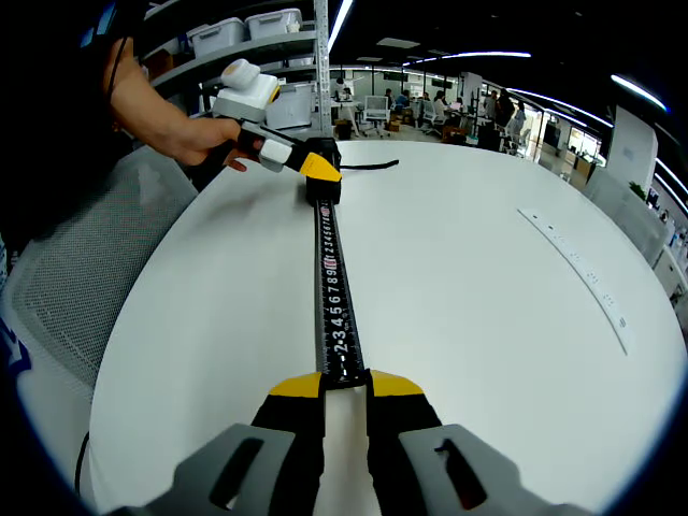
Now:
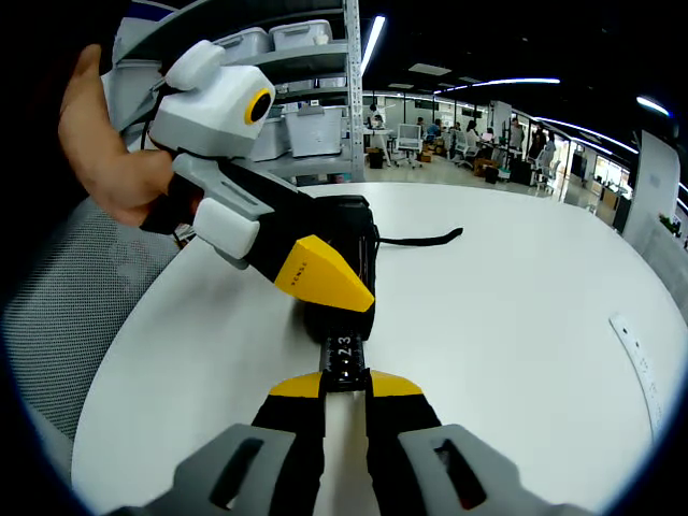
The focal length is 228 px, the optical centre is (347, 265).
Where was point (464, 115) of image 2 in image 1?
[434, 86]
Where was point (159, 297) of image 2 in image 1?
[195, 213]
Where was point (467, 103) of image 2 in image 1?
[436, 74]
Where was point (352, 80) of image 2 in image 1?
[320, 60]
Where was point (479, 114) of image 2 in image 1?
[450, 84]
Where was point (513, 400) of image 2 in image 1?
[421, 224]
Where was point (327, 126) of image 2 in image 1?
[298, 101]
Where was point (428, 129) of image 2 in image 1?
[396, 100]
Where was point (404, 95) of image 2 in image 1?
[373, 67]
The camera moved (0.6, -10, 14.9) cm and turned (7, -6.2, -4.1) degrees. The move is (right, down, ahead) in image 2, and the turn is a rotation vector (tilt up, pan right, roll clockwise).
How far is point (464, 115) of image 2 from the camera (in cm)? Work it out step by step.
Match in image 1: (434, 86)
Lens distortion: too large to triangulate
Depth ≈ 456.3 cm
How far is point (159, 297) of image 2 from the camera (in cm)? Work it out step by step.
Match in image 1: (195, 213)
Lens distortion: too large to triangulate
Depth ≈ 19.8 cm
